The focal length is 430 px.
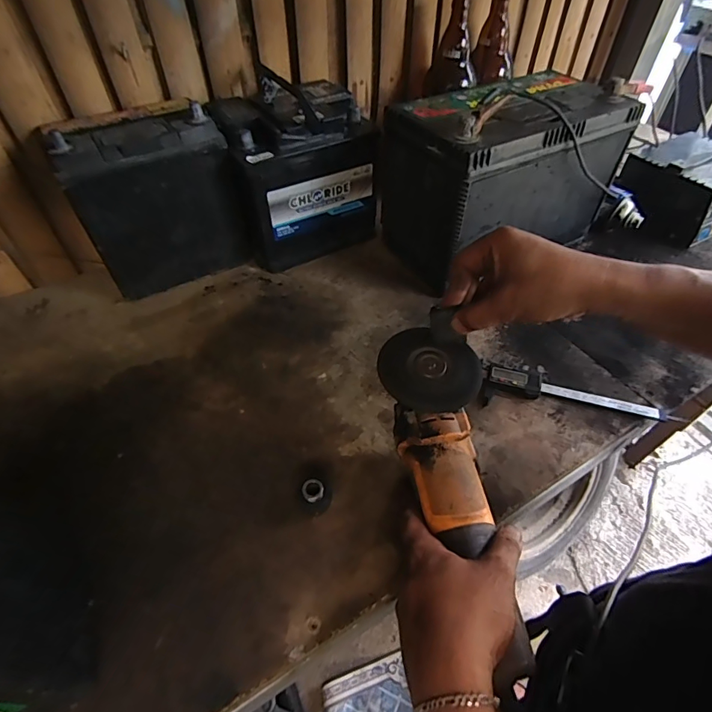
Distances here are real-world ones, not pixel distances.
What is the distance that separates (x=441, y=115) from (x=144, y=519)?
21.60 inches

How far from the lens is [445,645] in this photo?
0.833ft

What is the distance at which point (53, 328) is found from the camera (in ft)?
1.920

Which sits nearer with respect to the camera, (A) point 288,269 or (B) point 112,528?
(B) point 112,528

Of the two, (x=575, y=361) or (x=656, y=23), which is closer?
(x=575, y=361)

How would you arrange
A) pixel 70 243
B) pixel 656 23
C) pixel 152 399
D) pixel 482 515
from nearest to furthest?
pixel 482 515, pixel 152 399, pixel 70 243, pixel 656 23

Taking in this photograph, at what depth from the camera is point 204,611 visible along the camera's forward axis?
35.2 centimetres

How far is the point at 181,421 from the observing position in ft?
1.559

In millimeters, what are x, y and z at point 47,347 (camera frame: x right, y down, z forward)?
(-401, -10, 563)

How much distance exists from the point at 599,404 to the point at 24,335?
731 mm

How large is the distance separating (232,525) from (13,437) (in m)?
0.281

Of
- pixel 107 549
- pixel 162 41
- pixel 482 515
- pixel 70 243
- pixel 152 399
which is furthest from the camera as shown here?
pixel 70 243

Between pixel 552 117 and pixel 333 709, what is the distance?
4.221 ft

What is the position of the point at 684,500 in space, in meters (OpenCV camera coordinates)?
(0.982, 0.433, 1.242)

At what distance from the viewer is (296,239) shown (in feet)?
2.095

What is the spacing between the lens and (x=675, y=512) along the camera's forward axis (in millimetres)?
1233

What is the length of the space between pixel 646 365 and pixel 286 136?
0.532 m

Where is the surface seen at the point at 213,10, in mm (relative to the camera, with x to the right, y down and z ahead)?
(-186, -451, 570)

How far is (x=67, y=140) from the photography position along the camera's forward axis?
49.3 cm

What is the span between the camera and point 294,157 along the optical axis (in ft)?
1.839

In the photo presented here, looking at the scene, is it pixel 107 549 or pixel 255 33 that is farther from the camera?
pixel 255 33

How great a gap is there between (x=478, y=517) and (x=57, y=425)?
0.464 m

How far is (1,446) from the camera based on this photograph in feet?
1.533
